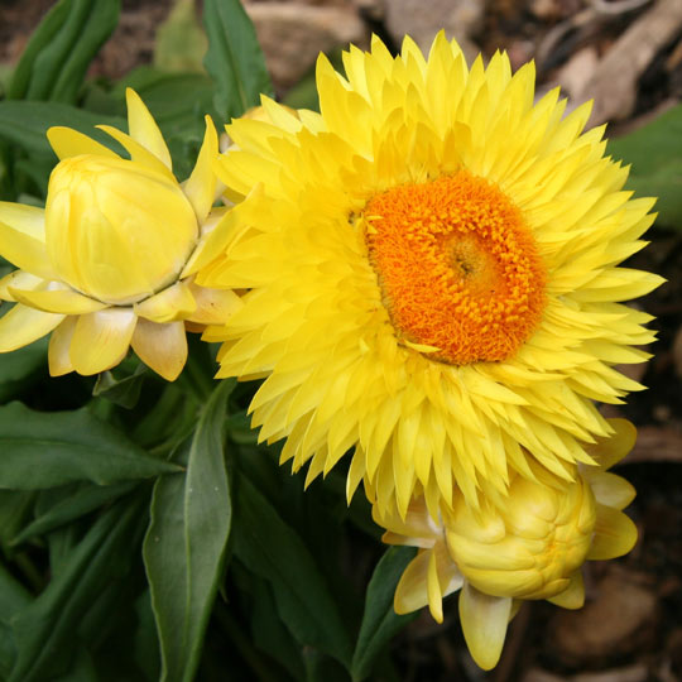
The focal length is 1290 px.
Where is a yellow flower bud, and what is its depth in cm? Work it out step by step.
Pixel: (116, 227)
Edges: (49, 179), (179, 272)
Size in pixels = sqrt((179 - 49)^2 + (272 - 179)^2) = 160 px
Real size: about 1.9 cm
Depth = focal length * real size / size in pixels = 1290 * 1.9 / 160 = 15.3 cm
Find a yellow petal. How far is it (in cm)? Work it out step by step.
Pixel: (203, 174)
Edges: (200, 222), (210, 116)
Size in pixels = sqrt((210 - 200)^2 + (222 - 116)^2) = 106 px
Real size: about 1.3 cm
Depth = focal length * real size / size in pixels = 1290 * 1.3 / 106 = 15.8 cm
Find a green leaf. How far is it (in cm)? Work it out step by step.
Pixel: (288, 572)
Edges: (238, 489), (346, 666)
Size in pixels = sqrt((346 - 238)^2 + (666 - 489)^2) = 207 px
Real size: about 3.2 cm
Depth = focal length * real size / size in pixels = 1290 * 3.2 / 207 = 19.9 cm
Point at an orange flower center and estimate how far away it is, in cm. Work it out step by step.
Pixel: (455, 267)
Edges: (402, 186), (513, 352)
Size in pixels = sqrt((513 - 402)^2 + (352 - 186)^2) = 200 px
Real size: about 2.6 cm
Depth = focal length * real size / size in pixels = 1290 * 2.6 / 200 = 16.8 cm
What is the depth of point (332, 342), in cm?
15.5
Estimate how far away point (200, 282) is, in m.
0.16
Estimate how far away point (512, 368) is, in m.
0.17
